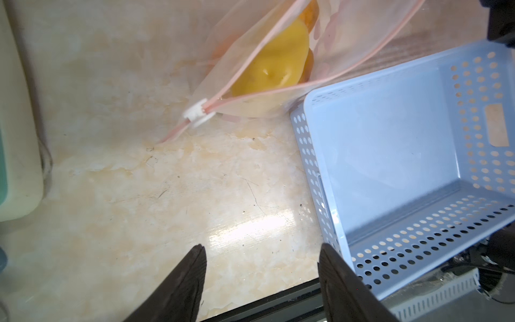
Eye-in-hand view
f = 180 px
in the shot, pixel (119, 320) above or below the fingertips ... below
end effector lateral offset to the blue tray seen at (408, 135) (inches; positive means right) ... 10.7
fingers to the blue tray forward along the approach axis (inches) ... 9.6
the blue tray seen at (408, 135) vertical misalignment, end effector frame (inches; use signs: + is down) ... 1.2
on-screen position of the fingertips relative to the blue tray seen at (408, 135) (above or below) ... below
